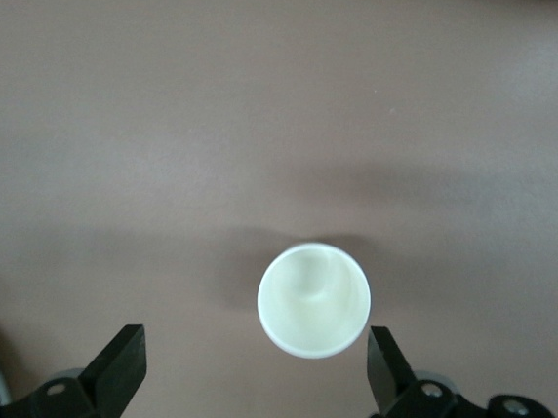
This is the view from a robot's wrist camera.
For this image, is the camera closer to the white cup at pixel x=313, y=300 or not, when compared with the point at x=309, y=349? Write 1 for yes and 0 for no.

0

